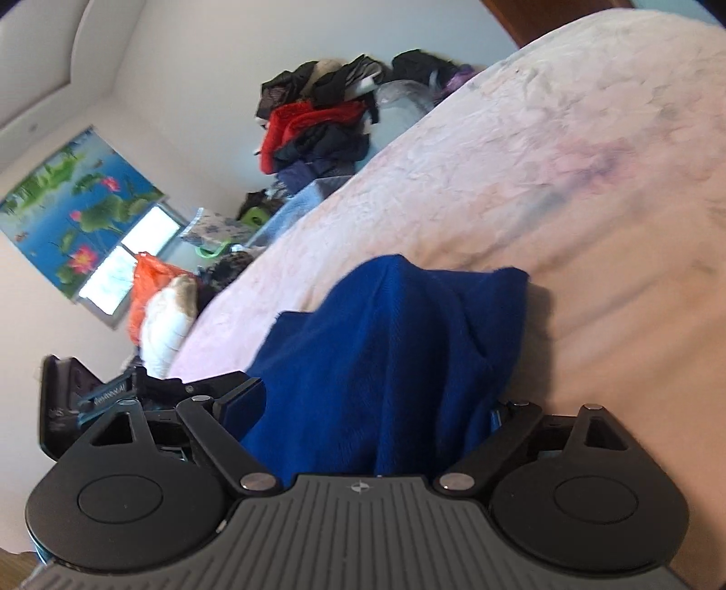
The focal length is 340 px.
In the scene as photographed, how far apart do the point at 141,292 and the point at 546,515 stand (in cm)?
151.5

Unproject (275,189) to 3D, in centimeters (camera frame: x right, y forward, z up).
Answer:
(-48.8, 186.0, 67.1)

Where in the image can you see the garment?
(399, 354)

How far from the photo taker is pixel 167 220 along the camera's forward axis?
8.317ft

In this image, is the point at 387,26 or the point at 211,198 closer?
the point at 387,26

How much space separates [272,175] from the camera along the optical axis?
8.892 feet

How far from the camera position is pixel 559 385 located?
4.36 inches

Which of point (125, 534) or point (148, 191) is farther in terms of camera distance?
point (148, 191)

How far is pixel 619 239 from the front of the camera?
4.71 inches

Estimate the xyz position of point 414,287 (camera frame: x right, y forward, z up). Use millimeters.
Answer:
(24, 144, 7)

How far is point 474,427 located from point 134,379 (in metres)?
0.18

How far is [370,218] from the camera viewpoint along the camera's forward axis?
390 mm

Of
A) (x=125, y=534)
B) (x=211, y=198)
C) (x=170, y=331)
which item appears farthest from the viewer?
(x=211, y=198)

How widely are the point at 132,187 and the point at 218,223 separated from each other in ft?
3.10

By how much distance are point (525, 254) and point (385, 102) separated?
1.77m

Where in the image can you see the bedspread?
(590, 191)

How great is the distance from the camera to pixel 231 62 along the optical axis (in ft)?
6.39

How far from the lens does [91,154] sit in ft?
6.78

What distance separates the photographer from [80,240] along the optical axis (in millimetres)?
1919
